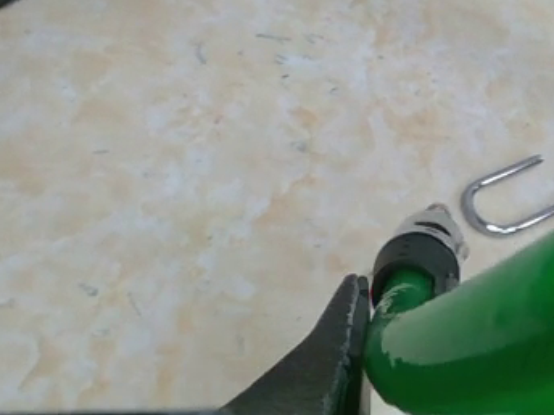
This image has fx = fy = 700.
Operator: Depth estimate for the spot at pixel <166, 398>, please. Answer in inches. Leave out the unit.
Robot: 13.7
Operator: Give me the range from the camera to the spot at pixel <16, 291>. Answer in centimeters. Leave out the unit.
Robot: 37.5
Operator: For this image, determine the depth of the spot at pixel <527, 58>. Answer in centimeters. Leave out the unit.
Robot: 52.8
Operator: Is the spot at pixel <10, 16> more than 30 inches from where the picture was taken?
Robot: no
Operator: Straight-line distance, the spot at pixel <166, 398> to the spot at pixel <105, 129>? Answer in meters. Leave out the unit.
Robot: 0.173
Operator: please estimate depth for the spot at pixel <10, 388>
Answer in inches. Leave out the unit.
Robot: 13.6
